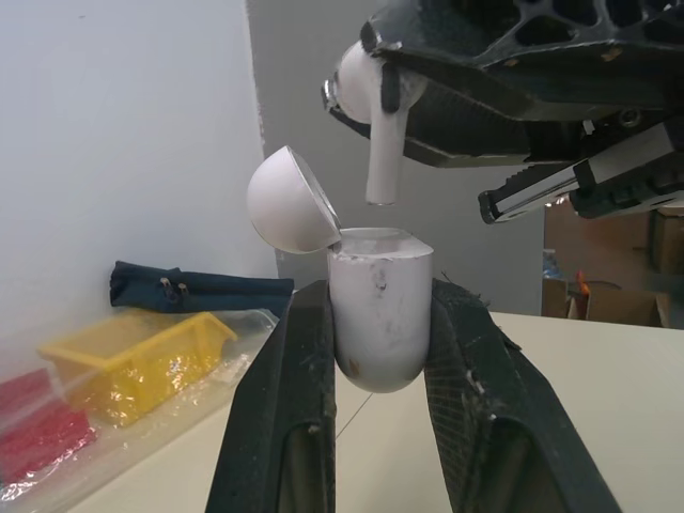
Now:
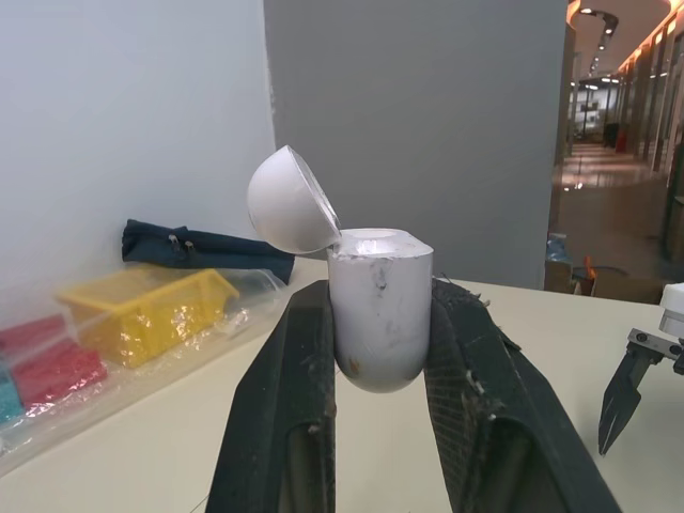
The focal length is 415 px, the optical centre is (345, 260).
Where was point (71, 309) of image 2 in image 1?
[56, 365]
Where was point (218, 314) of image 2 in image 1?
[216, 363]
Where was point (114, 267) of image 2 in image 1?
[103, 315]
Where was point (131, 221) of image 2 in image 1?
[120, 263]
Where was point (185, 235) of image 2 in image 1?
[178, 277]
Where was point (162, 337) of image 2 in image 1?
[157, 392]
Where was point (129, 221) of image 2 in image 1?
[118, 263]
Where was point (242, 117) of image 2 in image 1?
[230, 152]
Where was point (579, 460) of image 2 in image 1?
on the gripper
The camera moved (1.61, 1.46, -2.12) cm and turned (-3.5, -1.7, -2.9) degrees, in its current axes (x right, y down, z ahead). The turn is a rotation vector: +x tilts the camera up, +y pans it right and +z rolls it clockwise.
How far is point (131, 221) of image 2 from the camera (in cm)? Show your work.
In image 1: (120, 263)
Lens distortion: small
Without the rotation = (120, 263) rotated by (3.5, 1.7, 2.9) degrees = (136, 227)
Parallax in y = 227 − 221 = 6 px, too small to triangulate
Estimated depth ≈ 61.8 cm
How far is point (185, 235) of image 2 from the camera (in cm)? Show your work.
In image 1: (178, 277)
Lens distortion: small
Without the rotation = (178, 277) rotated by (3.5, 1.7, 2.9) degrees = (192, 244)
Parallax in y = 244 − 235 = 9 px, too small to triangulate
Estimated depth ≈ 60.5 cm
